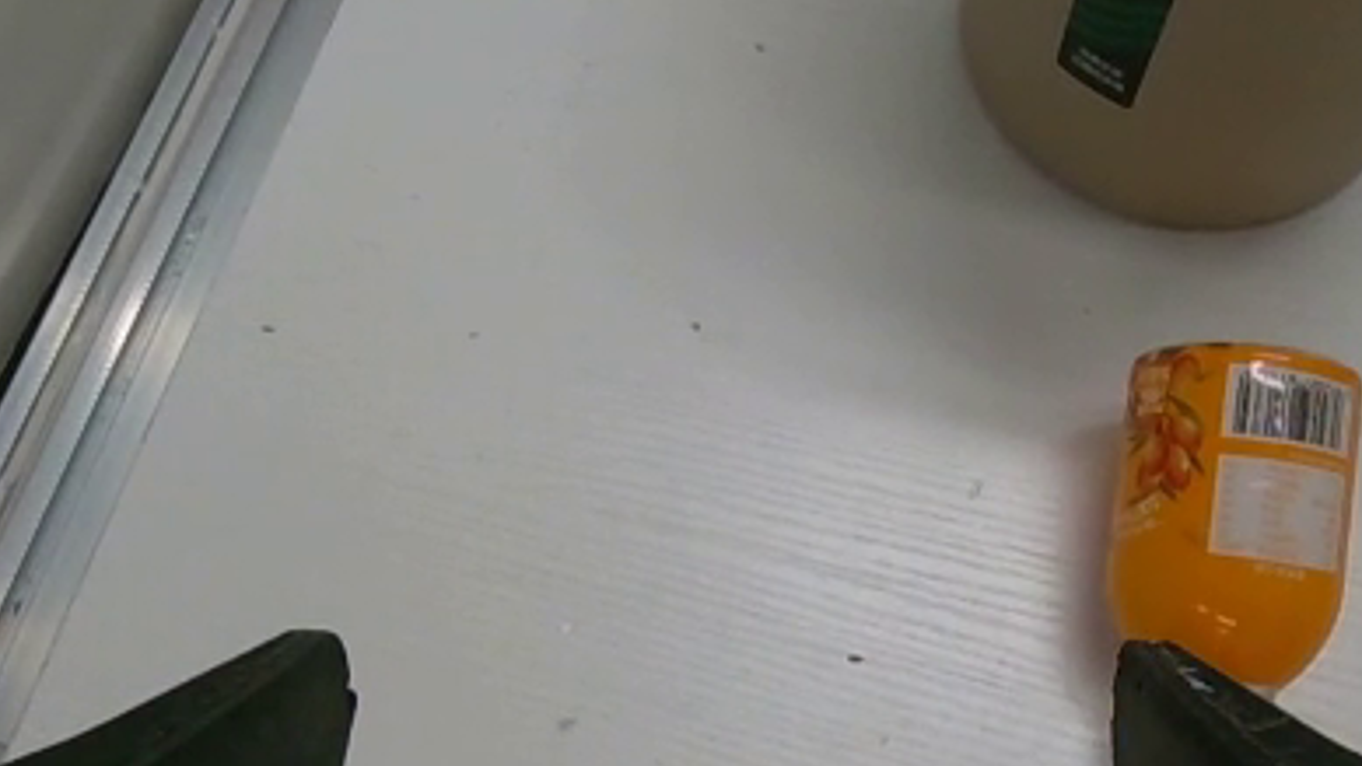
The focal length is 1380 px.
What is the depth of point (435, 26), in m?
0.48
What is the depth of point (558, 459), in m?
0.42
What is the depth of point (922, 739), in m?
0.40
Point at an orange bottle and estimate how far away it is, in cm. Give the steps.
Pixel: (1230, 533)
Edges: (1120, 501), (1346, 526)
Size in the image = √((1346 - 1120)² + (526 - 501)²) = 227 px
Actual size ≈ 5.8 cm
Distance from the camera = focal length × actual size / size in the image = 1380 × 5.8 / 227 = 35.3 cm
